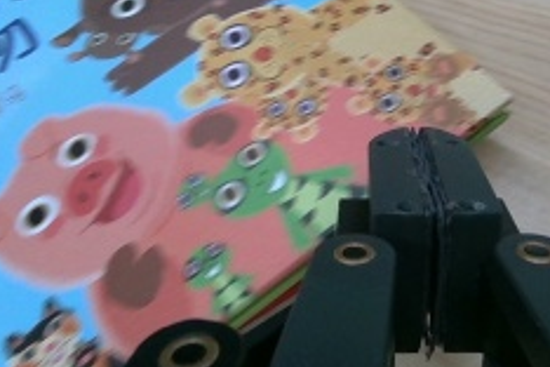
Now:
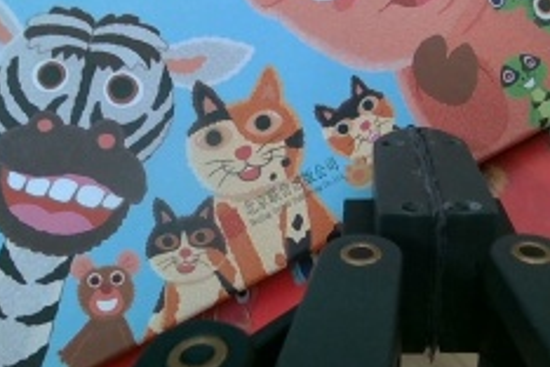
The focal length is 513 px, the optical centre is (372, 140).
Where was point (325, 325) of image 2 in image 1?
on the gripper
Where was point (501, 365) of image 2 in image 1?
on the gripper
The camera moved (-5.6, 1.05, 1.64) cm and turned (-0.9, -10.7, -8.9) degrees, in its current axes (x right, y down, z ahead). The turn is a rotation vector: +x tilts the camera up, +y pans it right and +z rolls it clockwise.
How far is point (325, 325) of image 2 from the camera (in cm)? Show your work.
In image 1: it moves with the camera, so can't triangulate
Depth ≈ 5.4 cm
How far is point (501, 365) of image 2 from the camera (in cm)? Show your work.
In image 1: it moves with the camera, so can't triangulate
Depth ≈ 6.7 cm
